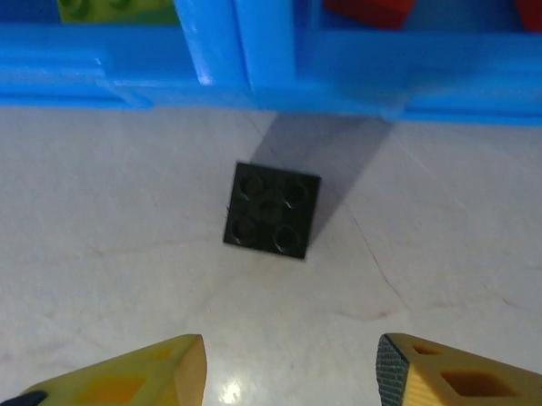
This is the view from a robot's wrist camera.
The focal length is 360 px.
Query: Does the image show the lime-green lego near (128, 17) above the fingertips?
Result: yes
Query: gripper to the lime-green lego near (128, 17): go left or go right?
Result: left
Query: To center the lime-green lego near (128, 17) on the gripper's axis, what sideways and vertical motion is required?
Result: left: 5.9 cm, up: 8.1 cm
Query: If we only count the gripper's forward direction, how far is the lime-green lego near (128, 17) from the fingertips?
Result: 7.8 cm
